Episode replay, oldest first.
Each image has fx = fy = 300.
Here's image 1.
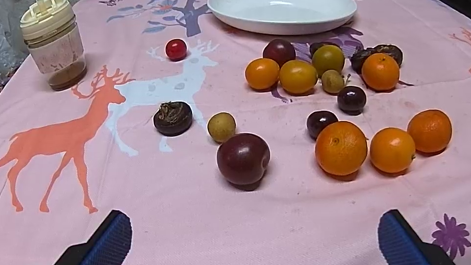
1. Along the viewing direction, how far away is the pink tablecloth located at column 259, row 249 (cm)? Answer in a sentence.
The depth at the pink tablecloth located at column 259, row 249 is 18.5 centimetres.
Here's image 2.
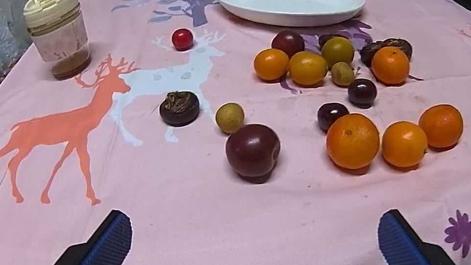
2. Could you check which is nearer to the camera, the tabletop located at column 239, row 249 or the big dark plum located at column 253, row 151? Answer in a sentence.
Weighing the tabletop located at column 239, row 249 against the big dark plum located at column 253, row 151 for camera distance, the nearer is the tabletop.
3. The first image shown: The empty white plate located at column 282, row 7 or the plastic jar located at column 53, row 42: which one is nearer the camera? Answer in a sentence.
Looking at the empty white plate located at column 282, row 7 and the plastic jar located at column 53, row 42, what sits nearer the lens is the plastic jar.
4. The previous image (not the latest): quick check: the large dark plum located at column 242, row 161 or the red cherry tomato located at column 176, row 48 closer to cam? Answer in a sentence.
Weighing the large dark plum located at column 242, row 161 against the red cherry tomato located at column 176, row 48 for camera distance, the nearer is the large dark plum.
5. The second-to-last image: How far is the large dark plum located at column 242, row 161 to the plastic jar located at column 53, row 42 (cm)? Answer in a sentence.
distance from the large dark plum located at column 242, row 161 to the plastic jar located at column 53, row 42 is roughly 30.8 centimetres
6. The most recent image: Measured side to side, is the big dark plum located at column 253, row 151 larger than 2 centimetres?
Yes.
